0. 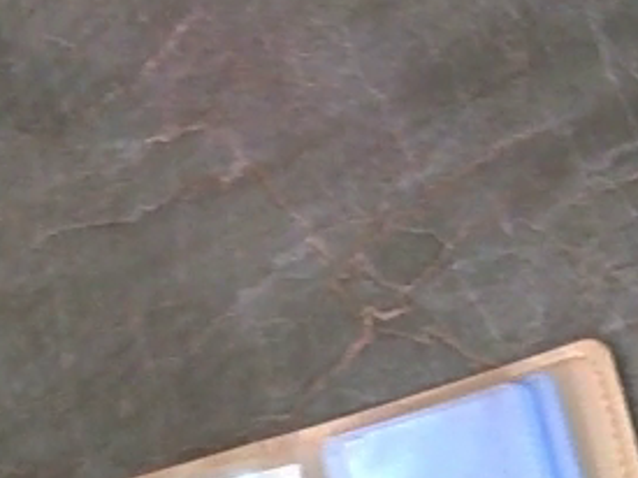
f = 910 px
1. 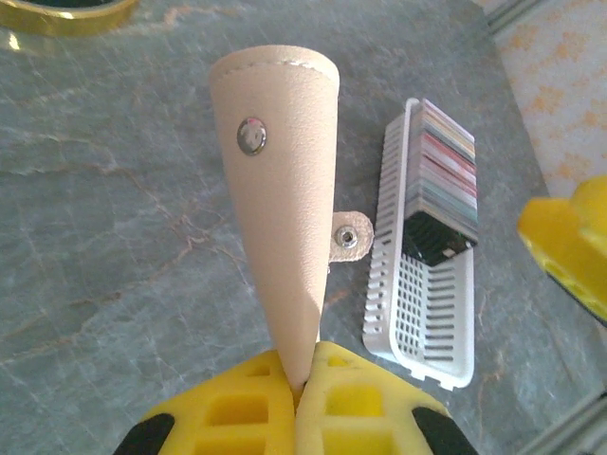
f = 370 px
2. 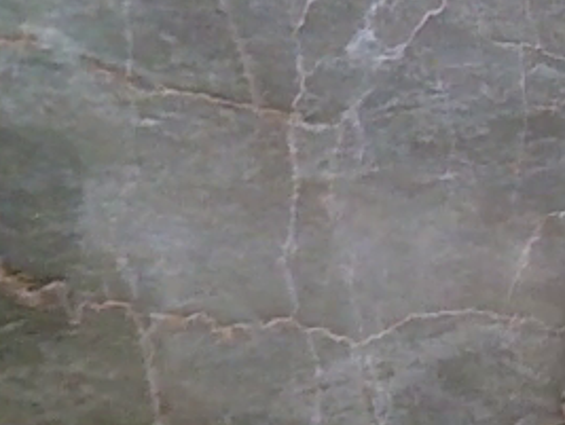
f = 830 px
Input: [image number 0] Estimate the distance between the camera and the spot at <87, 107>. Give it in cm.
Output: 32.3 cm.
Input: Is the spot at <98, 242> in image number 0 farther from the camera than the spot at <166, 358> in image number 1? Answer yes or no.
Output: Yes.
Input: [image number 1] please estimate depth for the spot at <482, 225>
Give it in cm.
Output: 47.9 cm.
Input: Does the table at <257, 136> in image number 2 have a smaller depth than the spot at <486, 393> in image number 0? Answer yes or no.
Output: Yes.
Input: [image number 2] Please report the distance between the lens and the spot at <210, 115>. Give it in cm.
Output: 9.0 cm.
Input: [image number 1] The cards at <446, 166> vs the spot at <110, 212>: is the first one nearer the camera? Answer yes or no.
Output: No.
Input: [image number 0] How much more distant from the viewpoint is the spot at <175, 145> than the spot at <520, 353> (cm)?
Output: 8.2 cm.
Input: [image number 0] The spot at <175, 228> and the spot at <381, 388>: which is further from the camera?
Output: The spot at <175, 228>.
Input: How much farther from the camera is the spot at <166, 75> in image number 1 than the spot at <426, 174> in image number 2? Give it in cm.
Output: 17.4 cm.
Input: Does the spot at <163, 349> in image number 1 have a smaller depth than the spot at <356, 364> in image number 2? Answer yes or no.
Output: No.
